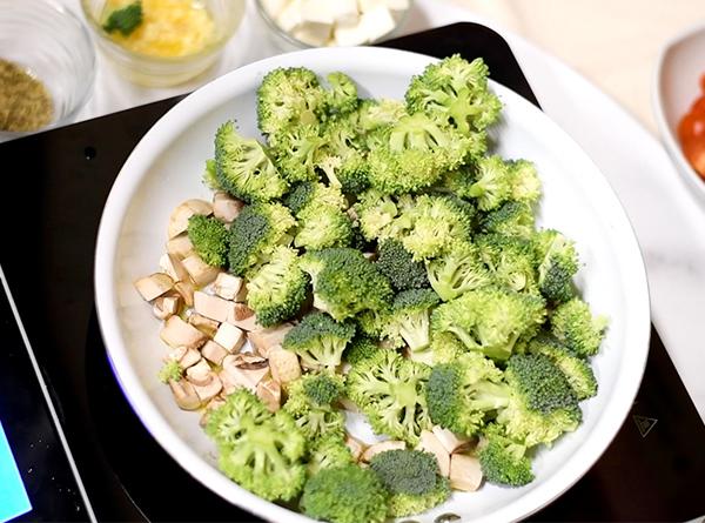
1. How far away from the viewer does the broccoli floret at <490, 320> sit? Roughly is fine.
67 cm.
2. Can you estimate how far the point at <335, 221> is from the diced mushroom piece at <435, 450>? Roughly is fine.
I'd say 12 cm.
3. Could you work out the distance between the broccoli floret at <490, 320> and the point at <391, 400>? Roughly is fine.
6 cm
4. Tell me the distance from the viewpoint to the diced mushroom piece at <435, 450>. Roughly is fine.
I'd estimate 68 cm.
5. Taking depth into account, what's the distance between the point at <176, 175> and the point at <222, 280>? Roughly is fine.
Around 6 cm.
6. What's the range from the camera to the point at <391, 400>? Roughly is fine.
That's 68 cm.
7. How far back from the lens is the point at <222, 280>? Roughly is fine.
It's 72 cm away.
